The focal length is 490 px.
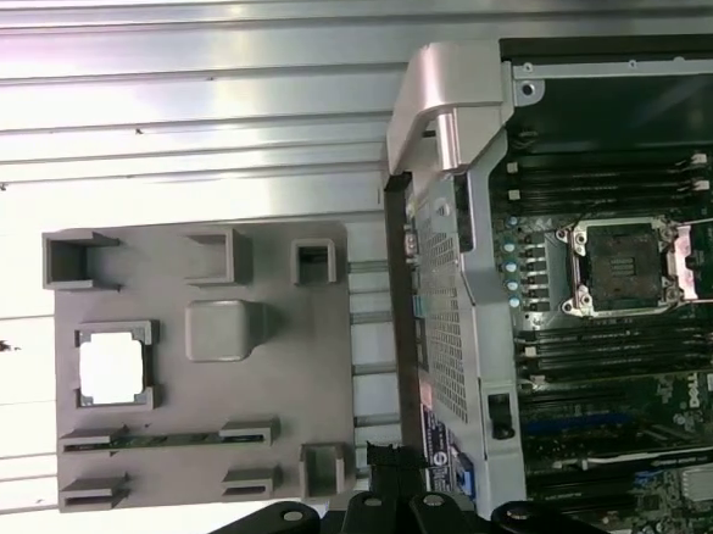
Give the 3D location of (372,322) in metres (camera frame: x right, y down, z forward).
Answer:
(0.012, 0.043, 0.375)

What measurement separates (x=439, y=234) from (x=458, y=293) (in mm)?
49

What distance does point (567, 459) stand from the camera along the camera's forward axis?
0.959 ft

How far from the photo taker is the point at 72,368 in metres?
0.354

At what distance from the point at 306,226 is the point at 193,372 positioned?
13.9 centimetres

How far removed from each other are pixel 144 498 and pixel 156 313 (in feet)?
0.448

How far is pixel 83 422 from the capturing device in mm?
351

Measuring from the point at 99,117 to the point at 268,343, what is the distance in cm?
21.8

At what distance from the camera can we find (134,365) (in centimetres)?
34.3

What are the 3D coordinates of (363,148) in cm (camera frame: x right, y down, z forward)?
(0.6, -9.4, 38.6)

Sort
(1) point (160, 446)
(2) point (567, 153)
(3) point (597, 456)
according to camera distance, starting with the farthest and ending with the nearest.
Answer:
(2) point (567, 153)
(1) point (160, 446)
(3) point (597, 456)

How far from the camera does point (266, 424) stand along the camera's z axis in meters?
0.346

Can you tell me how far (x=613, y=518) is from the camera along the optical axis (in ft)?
1.152

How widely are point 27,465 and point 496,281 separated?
0.366 metres

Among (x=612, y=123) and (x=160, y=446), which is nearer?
(x=612, y=123)

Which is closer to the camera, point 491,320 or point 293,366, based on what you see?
point 491,320

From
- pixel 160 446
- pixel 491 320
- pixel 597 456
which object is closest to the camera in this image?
pixel 491 320

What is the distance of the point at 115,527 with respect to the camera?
35.3cm

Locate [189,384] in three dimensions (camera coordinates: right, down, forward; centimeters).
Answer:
(-12.5, 8.8, 35.9)

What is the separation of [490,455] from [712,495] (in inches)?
10.95

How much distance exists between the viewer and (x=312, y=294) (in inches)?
14.54

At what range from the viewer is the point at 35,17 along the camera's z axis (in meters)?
0.382

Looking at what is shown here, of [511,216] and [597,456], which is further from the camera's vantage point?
[511,216]
